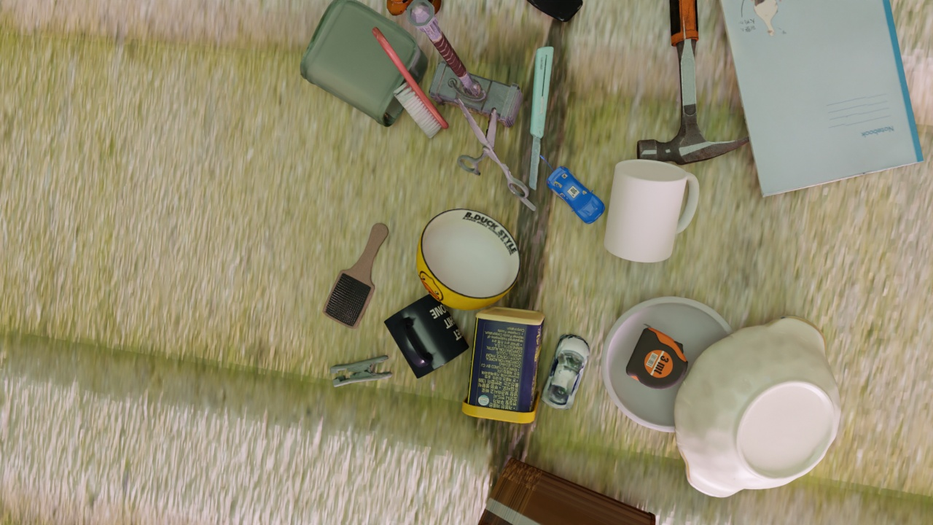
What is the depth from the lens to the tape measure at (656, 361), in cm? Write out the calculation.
Opposite edges: (633, 349), (685, 373)
True size across the view ≈ 6.1 cm
Size in the image = √((685 − 633)² + (373 − 349)²) = 57 px
Focal length ≈ 670 px
Distance from the camera = focal length × true size ÷ size in the image = 670 × 6.1 ÷ 57 = 71.7 cm
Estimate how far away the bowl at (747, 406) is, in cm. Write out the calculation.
Opposite edges: (757, 325), (757, 489)
True size across the view ≈ 17.1 cm
Size in the image = 489 − 325 = 164 px
Distance from the camera = focal length × true size ÷ size in the image = 670 × 17.1 ÷ 164 = 69.9 cm
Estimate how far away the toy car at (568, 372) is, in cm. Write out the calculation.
Opposite edges: (578, 336), (554, 408)
True size across the view ≈ 8.8 cm
Size in the image = √((578 − 554)² + (408 − 336)²) = 76 px
Distance from the camera = focal length × true size ÷ size in the image = 670 × 8.8 ÷ 76 = 77.6 cm
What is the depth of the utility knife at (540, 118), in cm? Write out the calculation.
Opposite edges: (544, 46), (532, 189)
True size across the view ≈ 16.6 cm
Size in the image = √((544 − 532)² + (189 − 46)²) = 144 px
Distance from the camera = focal length × true size ÷ size in the image = 670 × 16.6 ÷ 144 = 77.2 cm
